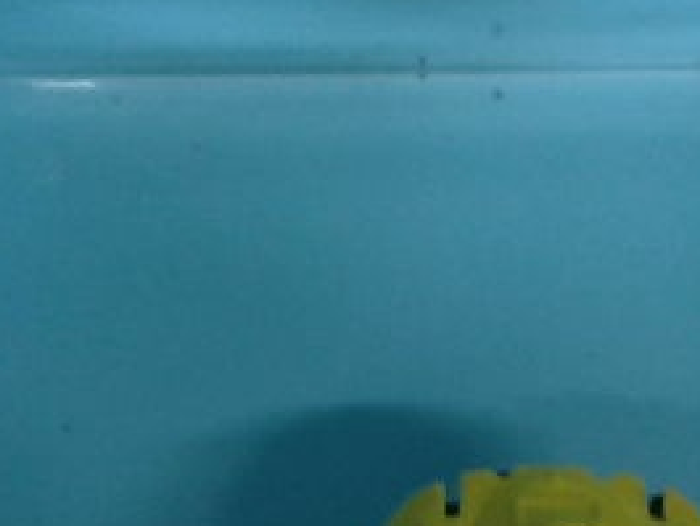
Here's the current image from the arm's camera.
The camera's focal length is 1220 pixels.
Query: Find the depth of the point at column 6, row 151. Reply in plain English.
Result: Along the camera's viewing axis, the point at column 6, row 151 is 174 millimetres out.
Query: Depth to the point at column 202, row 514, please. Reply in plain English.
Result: The camera is separated from the point at column 202, row 514 by 180 millimetres.
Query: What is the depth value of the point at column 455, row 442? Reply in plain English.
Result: Along the camera's viewing axis, the point at column 455, row 442 is 177 millimetres out.
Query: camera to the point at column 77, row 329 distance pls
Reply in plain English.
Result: Along the camera's viewing axis, the point at column 77, row 329 is 177 millimetres out.
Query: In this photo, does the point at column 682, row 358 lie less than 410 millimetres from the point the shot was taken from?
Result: Yes.
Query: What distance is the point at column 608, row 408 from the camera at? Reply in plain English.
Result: Measured from the camera, the point at column 608, row 408 is 175 millimetres away.
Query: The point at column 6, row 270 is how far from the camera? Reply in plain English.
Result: From the lens, the point at column 6, row 270 is about 177 millimetres away.
